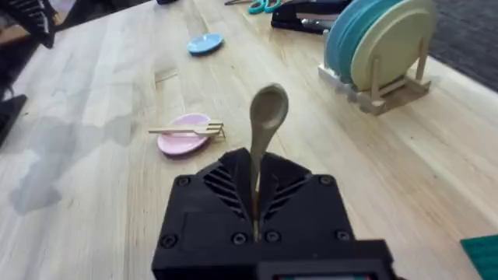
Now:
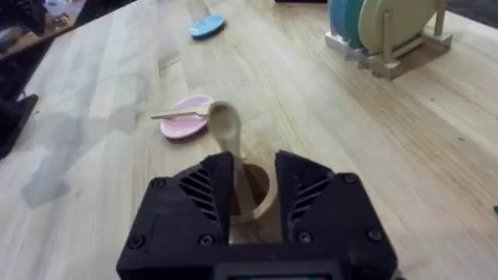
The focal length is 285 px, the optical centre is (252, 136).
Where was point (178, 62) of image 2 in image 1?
[175, 77]
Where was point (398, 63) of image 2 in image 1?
[383, 101]
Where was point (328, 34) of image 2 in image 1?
[321, 66]
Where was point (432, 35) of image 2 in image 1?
[413, 78]
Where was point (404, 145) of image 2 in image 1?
[386, 178]
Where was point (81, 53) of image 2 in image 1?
[73, 56]
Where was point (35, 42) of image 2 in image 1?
[21, 36]
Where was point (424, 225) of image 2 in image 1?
[401, 253]
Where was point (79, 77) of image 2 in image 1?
[72, 81]
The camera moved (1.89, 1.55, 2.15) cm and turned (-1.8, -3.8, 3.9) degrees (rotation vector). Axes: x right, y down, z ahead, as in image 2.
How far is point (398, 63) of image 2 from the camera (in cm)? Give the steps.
Same point in image 1: (383, 101)
Lens distortion: small
Corrected for the turn = (383, 101) rotated by (1.8, 3.8, -3.9) degrees = (404, 81)
Parallax in y = 81 − 63 = 18 px
Pixels from centre = 81 − 136 = -55 px
Depth = (focal length × move down − pixels from centre × move ahead) / parallax = (285 × 1.55 − (-55) × 2.15) / 18 = (441.75 − (-118.25)) / 18 = 560 / 18 = 31.1 cm
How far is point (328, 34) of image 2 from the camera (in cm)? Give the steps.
Same point in image 1: (321, 66)
Lens distortion: small
Corrected for the turn = (321, 66) rotated by (1.8, 3.8, -3.9) degrees = (337, 50)
Parallax in y = 50 − 34 = 16 px
Pixels from centre = 50 − 136 = -86 px
Depth = (focal length × move down − pixels from centre × move ahead) / parallax = (285 × 1.55 − (-86) × 2.15) / 16 = (441.75 − (-184.9)) / 16 = 626.65 / 16 = 39.2 cm
